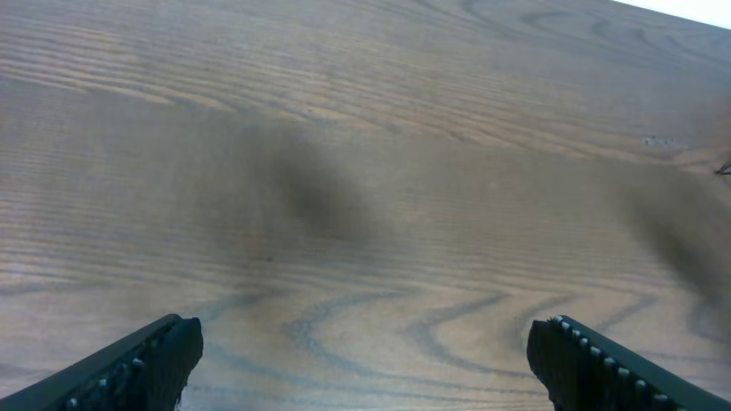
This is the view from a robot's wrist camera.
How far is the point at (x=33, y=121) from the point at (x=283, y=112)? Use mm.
Approx. 222 mm.
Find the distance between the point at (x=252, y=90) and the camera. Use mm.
Approx. 398 mm.
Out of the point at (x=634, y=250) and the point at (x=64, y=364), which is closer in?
The point at (x=64, y=364).
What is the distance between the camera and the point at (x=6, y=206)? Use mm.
Approx. 299 mm.
